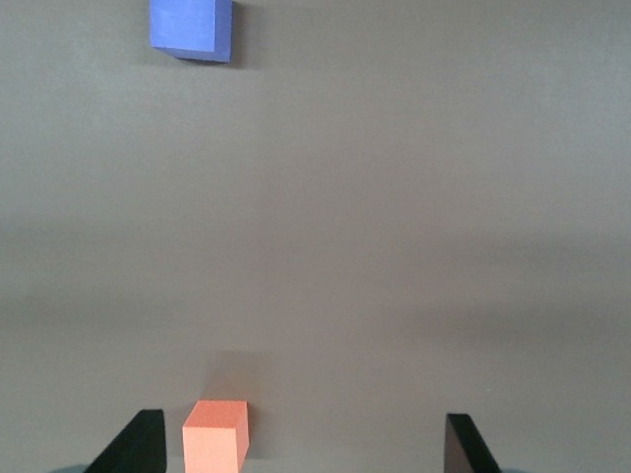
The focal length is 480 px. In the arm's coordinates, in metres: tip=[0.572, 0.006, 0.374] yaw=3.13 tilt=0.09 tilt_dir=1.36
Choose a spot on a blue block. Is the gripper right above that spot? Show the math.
Blue block: pixel (188, 7)
Spot straight below the gripper: (333, 234)
Offset right in the picture ≈ -0.126 m
Offset up in the picture ≈ 0.221 m
Picture right, in the arm's axes = (cos(yaw), sin(yaw)) = (cos(3.13), sin(3.13)) = (-1.000, 0.012)
Picture up, in the arm's axes = (-sin(yaw), cos(yaw)) = (-0.012, -1.000)
Move = offset right * picture right + offset up * picture up = -0.126 * (-1.000, 0.012) + 0.221 * (-0.012, -1.000) = (0.123, -0.223) m
Target = tip + move = (0.572, 0.006) + (0.123, -0.223) = (0.695, -0.217) m
Length of the move = sqrt(0.123^2 + (-0.223)^2) = 0.255 m
Lined up (within 0.02 m)? 0.255 >= 0.02, so no
